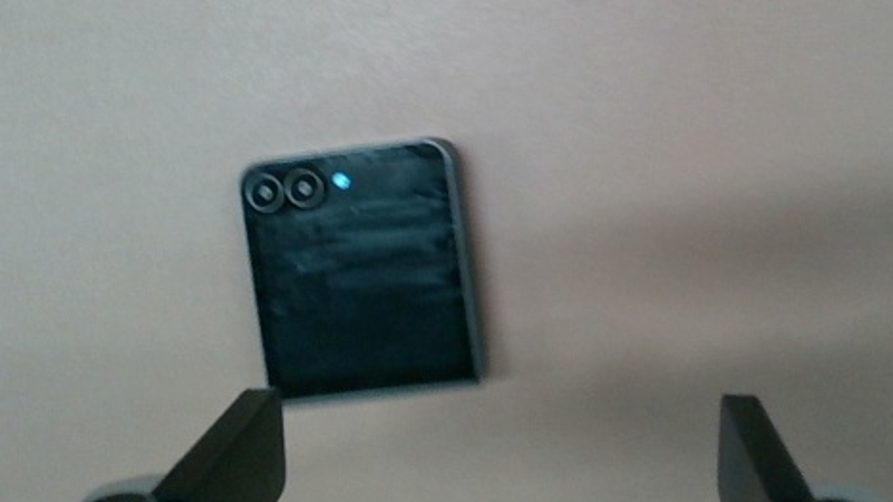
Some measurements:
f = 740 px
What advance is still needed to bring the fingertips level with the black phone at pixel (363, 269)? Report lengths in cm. 8.7cm
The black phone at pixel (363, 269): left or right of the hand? Left
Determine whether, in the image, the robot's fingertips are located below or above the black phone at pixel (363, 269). Below
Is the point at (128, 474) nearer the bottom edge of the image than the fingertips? Yes
